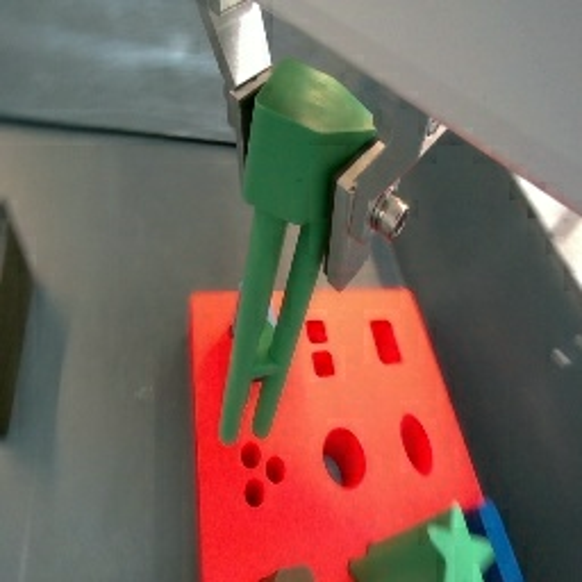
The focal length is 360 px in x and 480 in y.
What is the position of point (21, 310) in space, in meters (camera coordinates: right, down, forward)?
(-0.229, 0.013, 0.306)

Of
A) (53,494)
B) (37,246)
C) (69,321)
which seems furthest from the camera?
(37,246)

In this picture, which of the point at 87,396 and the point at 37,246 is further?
the point at 37,246

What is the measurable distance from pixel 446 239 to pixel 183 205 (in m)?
0.309

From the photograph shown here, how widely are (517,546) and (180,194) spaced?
0.440 metres

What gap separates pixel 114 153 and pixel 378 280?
347 mm

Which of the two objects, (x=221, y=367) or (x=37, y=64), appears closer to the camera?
(x=221, y=367)

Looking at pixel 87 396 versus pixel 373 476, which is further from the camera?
pixel 87 396

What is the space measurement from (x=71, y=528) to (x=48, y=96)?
36.4cm

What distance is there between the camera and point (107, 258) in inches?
14.42

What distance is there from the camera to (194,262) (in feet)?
1.277

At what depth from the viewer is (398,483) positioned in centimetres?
28.2

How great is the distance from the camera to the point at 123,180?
1.366 ft

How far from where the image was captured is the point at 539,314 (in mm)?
315

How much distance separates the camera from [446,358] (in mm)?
397

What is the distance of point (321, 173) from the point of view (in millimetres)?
116

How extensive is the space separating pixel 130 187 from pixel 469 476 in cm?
41.4

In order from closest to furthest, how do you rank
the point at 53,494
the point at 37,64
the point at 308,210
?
the point at 308,210 < the point at 53,494 < the point at 37,64

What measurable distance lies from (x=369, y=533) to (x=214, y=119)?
40.5 centimetres

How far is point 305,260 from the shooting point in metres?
0.139

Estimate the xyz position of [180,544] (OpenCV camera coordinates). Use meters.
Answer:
(-0.080, 0.147, 0.271)

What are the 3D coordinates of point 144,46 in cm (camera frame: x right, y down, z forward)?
(-17.5, -22.9, 43.9)

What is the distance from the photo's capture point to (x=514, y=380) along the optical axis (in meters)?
0.331
